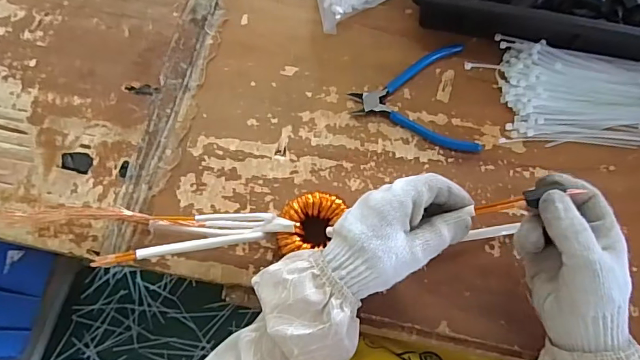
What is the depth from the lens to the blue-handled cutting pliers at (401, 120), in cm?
49.4
